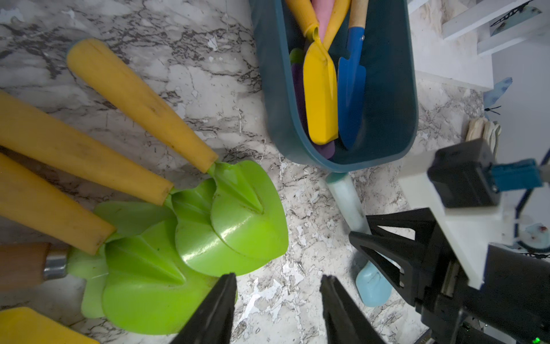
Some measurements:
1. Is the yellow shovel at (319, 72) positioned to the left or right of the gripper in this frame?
right
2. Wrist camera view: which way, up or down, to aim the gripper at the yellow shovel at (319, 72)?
up
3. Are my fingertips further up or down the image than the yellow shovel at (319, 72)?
down
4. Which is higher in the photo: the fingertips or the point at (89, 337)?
the fingertips
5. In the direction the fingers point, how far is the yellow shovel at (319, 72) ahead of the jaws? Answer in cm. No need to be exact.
14 cm
